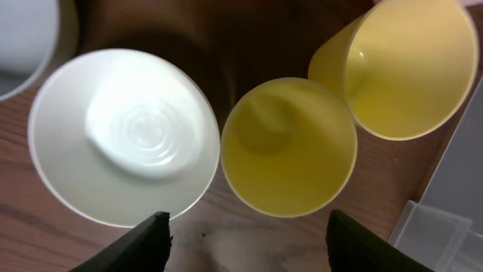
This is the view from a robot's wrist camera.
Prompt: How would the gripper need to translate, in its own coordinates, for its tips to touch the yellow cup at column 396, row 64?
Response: That's 0.112 m right, 0.041 m up and 0.112 m forward.

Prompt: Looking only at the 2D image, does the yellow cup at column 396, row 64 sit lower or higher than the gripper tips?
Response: In the 2D image, the yellow cup at column 396, row 64 appears higher than the gripper tips.

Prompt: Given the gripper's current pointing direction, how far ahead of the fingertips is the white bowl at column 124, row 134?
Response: 0.112 m.

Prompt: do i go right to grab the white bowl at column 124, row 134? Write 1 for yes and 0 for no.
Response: 0

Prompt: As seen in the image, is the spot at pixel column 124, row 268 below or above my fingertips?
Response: In the image, the spot at pixel column 124, row 268 is below the fingertips.

